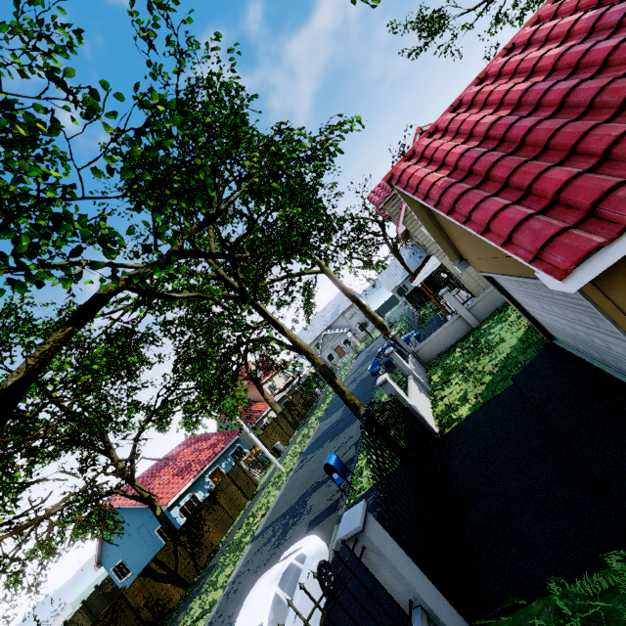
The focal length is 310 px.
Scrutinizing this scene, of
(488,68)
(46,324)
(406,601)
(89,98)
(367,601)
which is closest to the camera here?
(89,98)

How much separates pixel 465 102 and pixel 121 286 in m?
6.49

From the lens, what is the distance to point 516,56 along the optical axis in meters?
5.07

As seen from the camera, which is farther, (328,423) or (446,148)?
(328,423)

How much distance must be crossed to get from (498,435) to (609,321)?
492 cm

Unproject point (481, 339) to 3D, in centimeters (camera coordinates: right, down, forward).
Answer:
(705, 112, 1309)

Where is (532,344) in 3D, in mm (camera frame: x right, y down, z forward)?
(6791, 983, 9680)

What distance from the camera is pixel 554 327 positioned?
714cm

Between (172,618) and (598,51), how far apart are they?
2284cm

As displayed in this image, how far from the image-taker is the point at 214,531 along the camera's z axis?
63.1 ft

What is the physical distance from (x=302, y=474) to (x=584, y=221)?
18.4 m

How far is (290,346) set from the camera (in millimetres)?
14617

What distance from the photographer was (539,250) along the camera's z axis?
312 cm

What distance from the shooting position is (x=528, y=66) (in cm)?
469

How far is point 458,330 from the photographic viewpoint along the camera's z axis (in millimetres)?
15438

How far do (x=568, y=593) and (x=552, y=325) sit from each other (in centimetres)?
505

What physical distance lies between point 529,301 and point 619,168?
4673mm

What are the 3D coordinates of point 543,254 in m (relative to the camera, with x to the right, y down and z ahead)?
(2.27, -0.57, 3.09)

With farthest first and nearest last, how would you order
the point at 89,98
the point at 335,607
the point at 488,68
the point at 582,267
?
the point at 335,607 → the point at 488,68 → the point at 89,98 → the point at 582,267

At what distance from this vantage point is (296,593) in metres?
7.13

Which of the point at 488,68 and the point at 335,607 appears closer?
the point at 488,68

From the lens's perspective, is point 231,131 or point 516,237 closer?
point 516,237

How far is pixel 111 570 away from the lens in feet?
83.9
